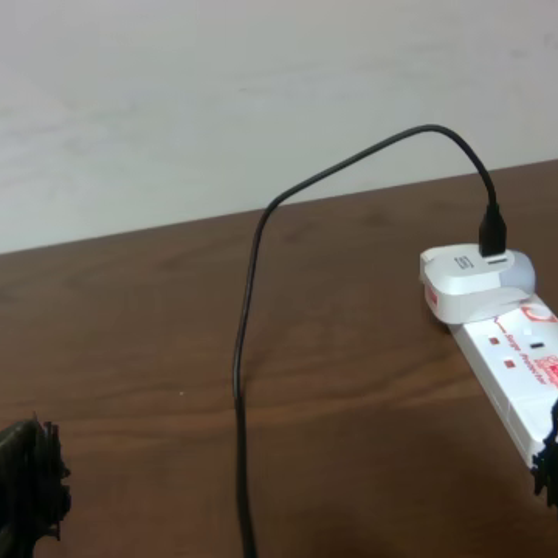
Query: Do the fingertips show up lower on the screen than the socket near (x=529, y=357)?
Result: yes
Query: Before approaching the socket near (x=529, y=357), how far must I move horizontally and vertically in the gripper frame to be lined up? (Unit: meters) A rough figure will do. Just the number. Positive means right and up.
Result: (0.14, -0.10)
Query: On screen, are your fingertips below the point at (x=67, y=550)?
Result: no
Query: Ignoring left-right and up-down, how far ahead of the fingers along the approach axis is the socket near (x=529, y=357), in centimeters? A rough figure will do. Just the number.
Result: 18
